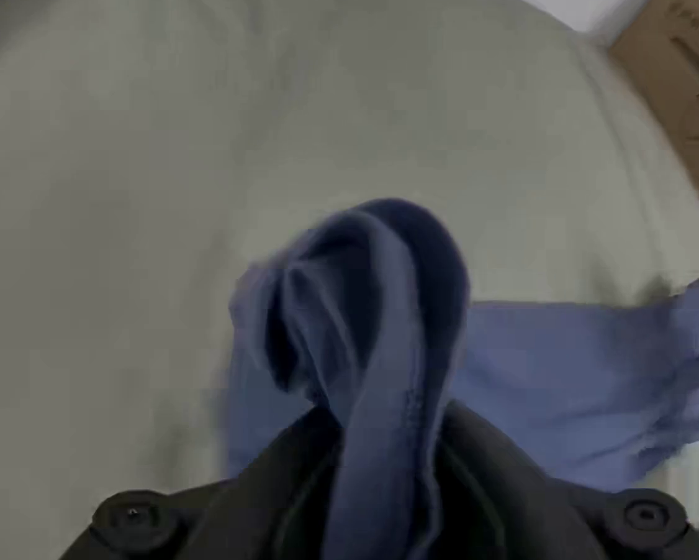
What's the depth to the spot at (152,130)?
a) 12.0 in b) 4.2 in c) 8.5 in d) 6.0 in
c
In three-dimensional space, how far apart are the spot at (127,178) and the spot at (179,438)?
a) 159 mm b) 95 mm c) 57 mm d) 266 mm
a
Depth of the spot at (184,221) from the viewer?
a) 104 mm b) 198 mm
b
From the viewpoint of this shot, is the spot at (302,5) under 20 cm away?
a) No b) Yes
a
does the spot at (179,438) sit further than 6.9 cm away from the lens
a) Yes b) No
a
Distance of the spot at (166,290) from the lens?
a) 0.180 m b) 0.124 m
a
